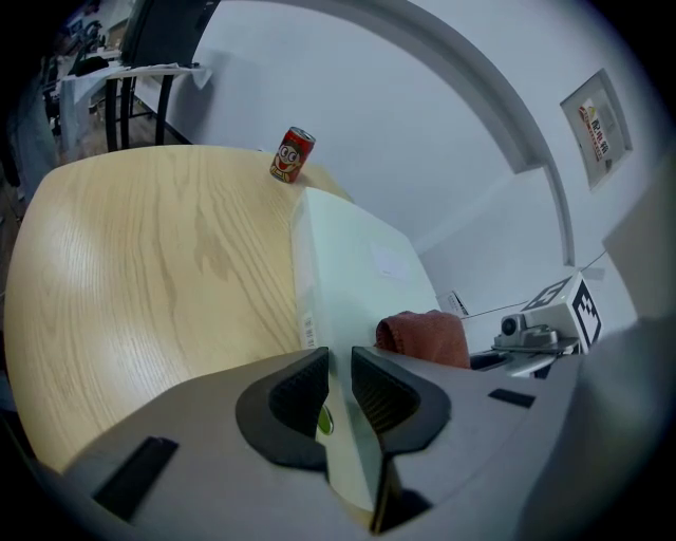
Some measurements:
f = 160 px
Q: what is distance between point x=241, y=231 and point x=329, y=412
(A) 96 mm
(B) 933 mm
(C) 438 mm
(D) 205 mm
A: D
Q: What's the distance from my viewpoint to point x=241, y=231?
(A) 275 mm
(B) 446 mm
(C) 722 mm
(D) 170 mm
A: D
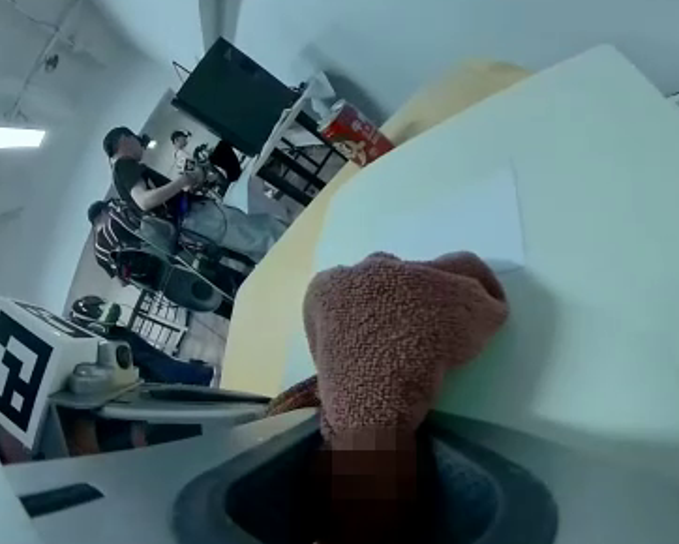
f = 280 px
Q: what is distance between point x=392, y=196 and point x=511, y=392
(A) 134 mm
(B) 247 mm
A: A
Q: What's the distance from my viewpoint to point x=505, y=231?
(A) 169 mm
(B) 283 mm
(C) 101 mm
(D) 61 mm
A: C
